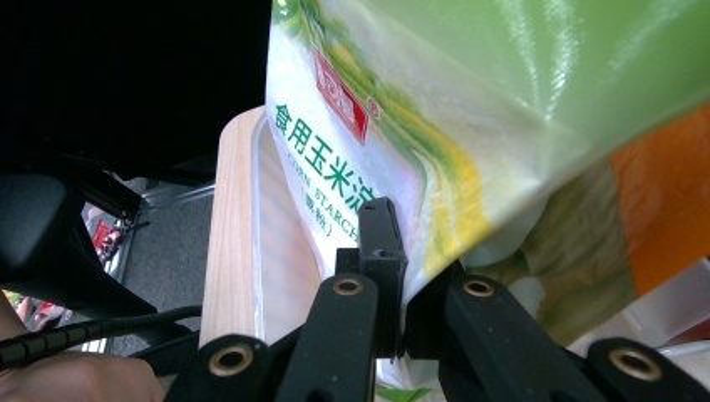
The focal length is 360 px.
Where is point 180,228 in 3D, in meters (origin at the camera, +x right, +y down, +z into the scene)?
(-0.564, 0.086, 1.177)

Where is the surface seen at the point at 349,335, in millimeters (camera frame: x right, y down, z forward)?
(-1, 22, 59)

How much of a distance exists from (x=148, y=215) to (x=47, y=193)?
1090mm

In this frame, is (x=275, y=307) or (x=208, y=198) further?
(x=208, y=198)

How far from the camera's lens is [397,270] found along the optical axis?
0.081 meters

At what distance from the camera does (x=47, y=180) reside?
281 millimetres

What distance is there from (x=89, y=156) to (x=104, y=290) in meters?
0.864

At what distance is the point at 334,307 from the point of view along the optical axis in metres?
0.066

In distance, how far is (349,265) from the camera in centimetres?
9.0

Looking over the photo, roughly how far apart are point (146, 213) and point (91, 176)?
0.685 feet

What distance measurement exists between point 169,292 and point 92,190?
1.354ft

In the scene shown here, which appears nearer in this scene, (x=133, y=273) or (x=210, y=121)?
(x=210, y=121)

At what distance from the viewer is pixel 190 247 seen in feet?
3.692

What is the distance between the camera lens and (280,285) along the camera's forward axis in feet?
0.747

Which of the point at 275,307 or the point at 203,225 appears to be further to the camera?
the point at 203,225

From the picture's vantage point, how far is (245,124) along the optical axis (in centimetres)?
32.7

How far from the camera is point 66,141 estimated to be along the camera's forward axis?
0.981m
